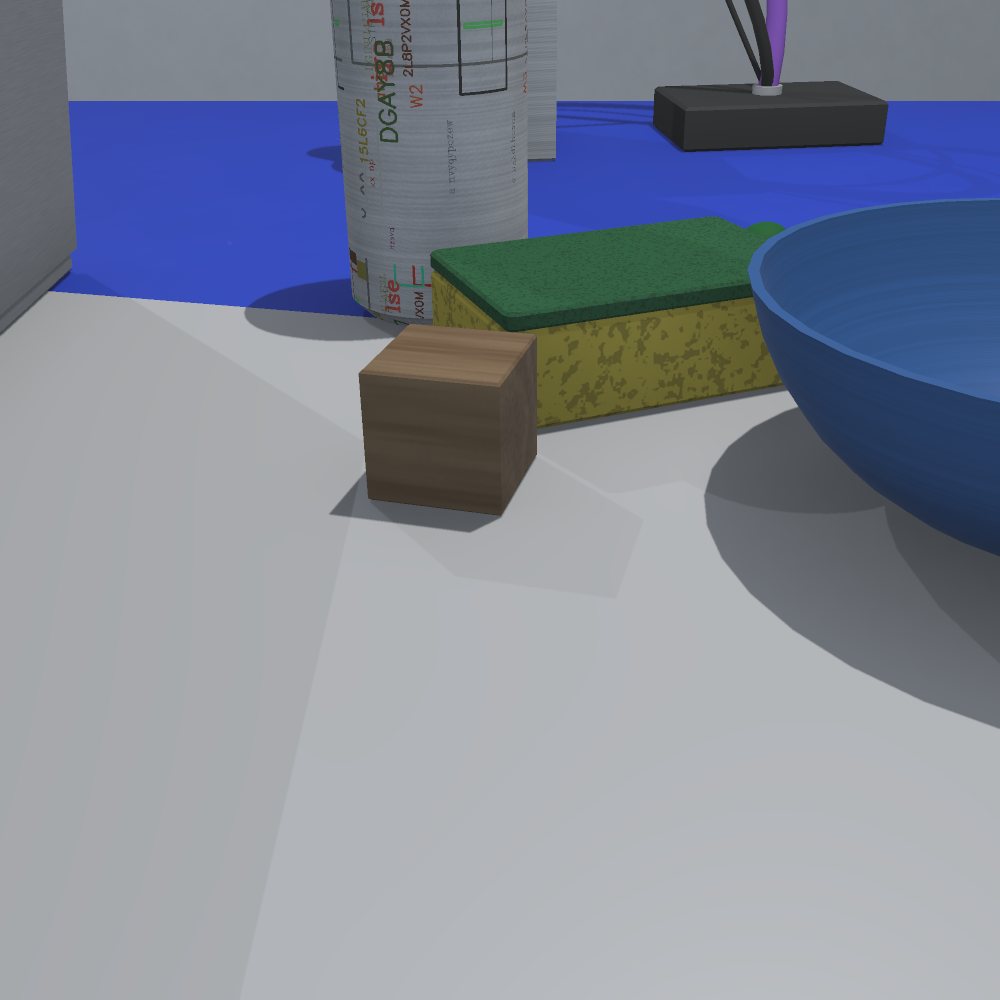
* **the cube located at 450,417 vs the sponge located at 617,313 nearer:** cube
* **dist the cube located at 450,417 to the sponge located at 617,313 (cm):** 7.8
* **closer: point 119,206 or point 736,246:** point 736,246
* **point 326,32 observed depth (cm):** 266.8
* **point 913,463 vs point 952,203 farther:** point 952,203
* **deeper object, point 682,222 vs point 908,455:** point 682,222
